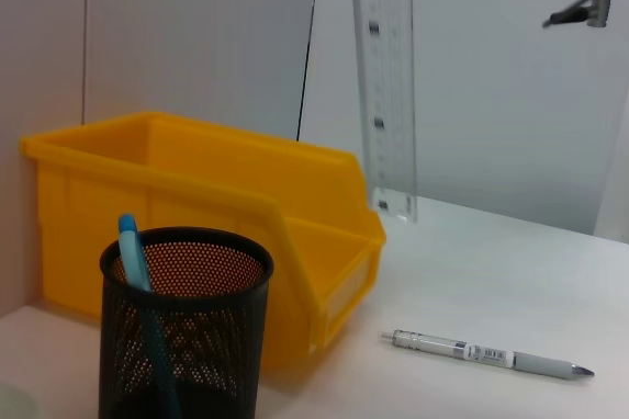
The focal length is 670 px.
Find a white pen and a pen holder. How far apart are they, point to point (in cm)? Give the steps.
White pen: pixel (525, 362), depth ≈ 46.6 cm
Pen holder: pixel (183, 340), depth ≈ 30.1 cm
Gap in the image plane ≈ 20.6 cm
Depth gap = 46.6 - 30.1 = 16.5 cm
Straight-line distance = √(gap in the image plane² + depth gap²) = √(20.6² + 16.5²) = 26.4 cm
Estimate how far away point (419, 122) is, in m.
0.856
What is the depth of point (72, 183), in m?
0.432
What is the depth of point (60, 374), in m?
0.401
